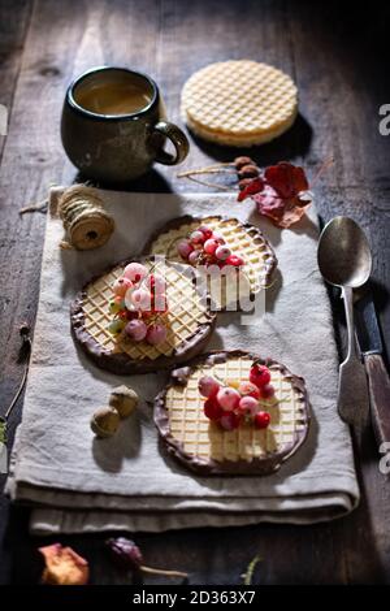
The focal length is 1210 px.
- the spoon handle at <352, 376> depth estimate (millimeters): 798
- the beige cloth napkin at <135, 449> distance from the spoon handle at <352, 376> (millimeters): 152
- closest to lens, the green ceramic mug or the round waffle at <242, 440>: round waffle
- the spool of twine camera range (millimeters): 858
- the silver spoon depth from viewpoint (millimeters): 857
